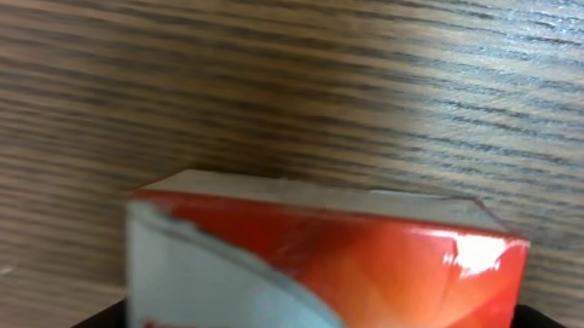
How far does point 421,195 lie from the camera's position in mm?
90

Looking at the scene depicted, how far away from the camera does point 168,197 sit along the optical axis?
71 millimetres

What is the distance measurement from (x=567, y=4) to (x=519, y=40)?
0.011 m

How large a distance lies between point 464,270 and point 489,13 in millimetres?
54

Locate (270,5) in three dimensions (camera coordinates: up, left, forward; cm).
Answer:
(3.5, 0.5, 8.9)

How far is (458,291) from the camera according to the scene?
6.5 centimetres

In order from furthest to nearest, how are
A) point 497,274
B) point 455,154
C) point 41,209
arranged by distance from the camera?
point 41,209 → point 455,154 → point 497,274

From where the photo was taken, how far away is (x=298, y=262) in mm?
68

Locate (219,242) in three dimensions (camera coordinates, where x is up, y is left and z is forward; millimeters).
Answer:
(-14, 12, 69)

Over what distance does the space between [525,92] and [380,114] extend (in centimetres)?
3.2

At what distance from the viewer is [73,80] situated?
0.334ft

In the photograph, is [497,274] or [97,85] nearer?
[497,274]

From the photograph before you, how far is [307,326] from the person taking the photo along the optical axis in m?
0.070

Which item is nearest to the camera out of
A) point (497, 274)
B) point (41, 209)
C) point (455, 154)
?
point (497, 274)

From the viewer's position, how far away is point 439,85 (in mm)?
85

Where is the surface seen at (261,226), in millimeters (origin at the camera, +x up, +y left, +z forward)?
(-11, 5, 68)

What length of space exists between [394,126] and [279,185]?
29 mm

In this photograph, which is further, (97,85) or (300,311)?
(97,85)

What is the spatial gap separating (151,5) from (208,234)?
0.057 metres

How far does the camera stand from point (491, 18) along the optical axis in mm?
81

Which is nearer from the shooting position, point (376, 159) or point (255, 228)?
point (255, 228)

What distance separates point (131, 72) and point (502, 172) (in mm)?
91

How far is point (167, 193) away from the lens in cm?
7.2
